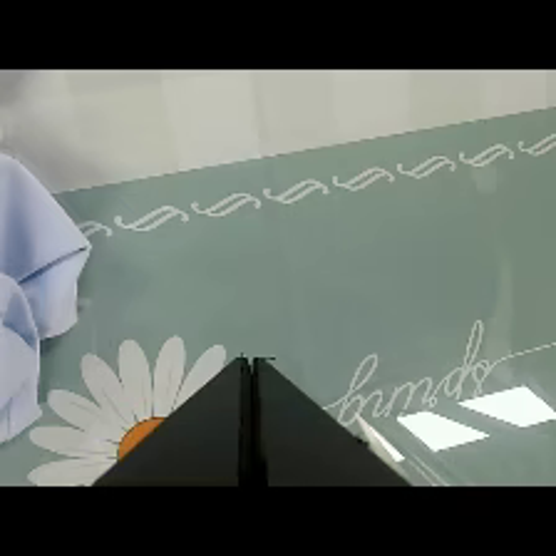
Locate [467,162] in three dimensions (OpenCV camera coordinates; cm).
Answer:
(10.7, -6.4, 30.6)

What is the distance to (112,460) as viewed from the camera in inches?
11.41

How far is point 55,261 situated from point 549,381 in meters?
0.28

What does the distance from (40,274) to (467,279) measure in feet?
0.71

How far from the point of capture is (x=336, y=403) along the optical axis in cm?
31.5

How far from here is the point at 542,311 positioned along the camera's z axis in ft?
1.11

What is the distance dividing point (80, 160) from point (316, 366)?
15.2 centimetres

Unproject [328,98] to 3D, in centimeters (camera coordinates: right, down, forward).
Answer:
(3.3, -8.9, 27.9)

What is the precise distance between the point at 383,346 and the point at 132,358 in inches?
5.12

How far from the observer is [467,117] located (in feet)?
0.99

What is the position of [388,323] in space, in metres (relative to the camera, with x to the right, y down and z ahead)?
(0.068, 0.019, 0.314)

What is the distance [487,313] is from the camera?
0.33m

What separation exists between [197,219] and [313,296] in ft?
0.23

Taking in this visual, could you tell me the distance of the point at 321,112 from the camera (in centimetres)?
27.9

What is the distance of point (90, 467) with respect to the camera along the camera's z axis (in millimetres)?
287

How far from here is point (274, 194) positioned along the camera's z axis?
0.28 m

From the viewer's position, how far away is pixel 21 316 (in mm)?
263

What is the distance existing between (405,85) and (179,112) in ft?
0.36
